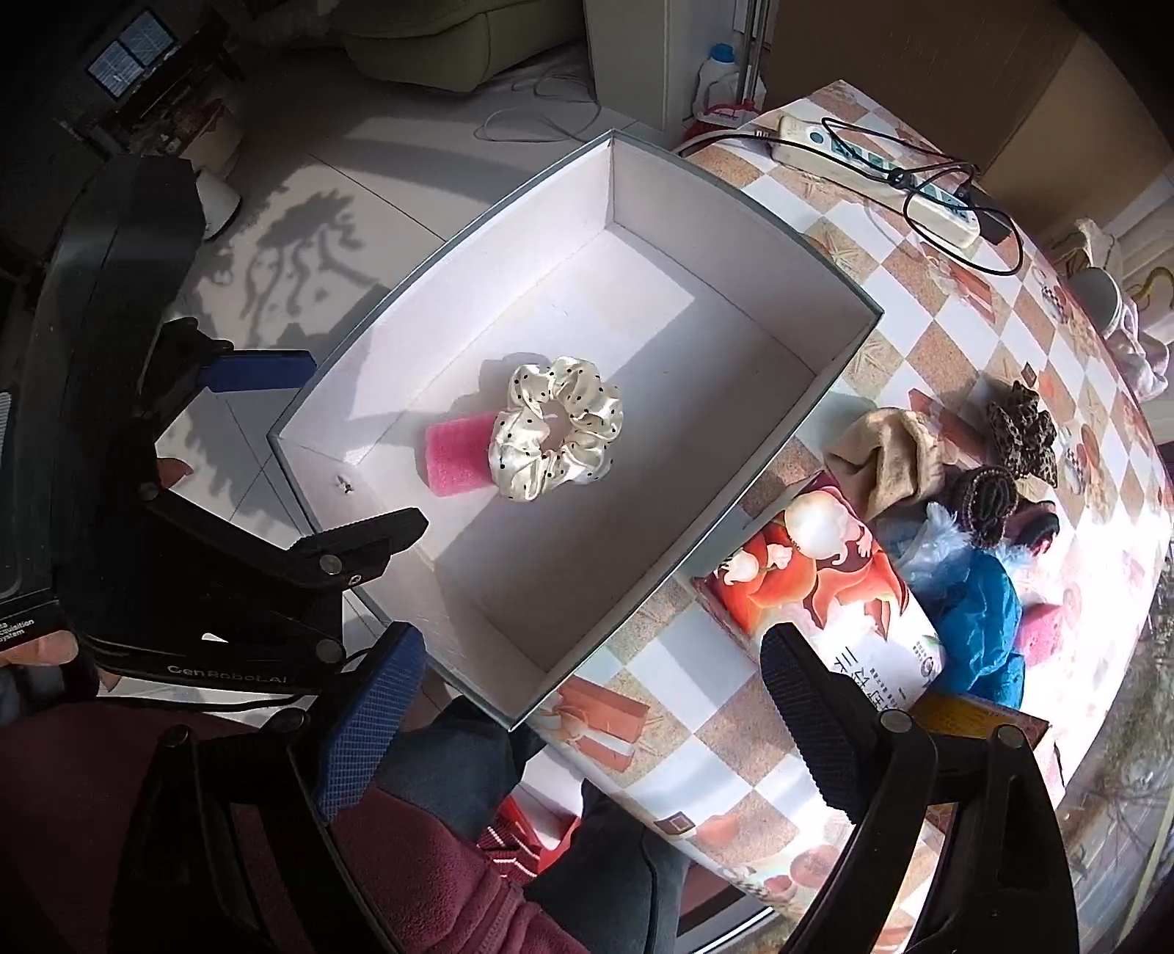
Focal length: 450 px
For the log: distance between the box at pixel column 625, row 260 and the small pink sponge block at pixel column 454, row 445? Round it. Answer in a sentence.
The vector from the box at pixel column 625, row 260 to the small pink sponge block at pixel column 454, row 445 has a length of 7 inches.

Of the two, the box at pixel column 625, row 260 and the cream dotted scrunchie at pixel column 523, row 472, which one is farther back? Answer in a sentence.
Comparing the box at pixel column 625, row 260 with the cream dotted scrunchie at pixel column 523, row 472, the object at greater depth is the box.

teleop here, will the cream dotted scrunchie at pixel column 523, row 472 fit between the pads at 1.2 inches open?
No

